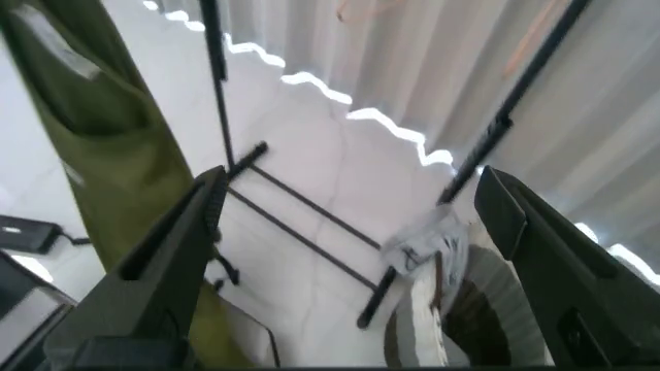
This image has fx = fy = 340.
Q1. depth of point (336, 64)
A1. About 1.59 m

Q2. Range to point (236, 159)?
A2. About 1.38 m

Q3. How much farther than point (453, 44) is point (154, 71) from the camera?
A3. About 0.42 m

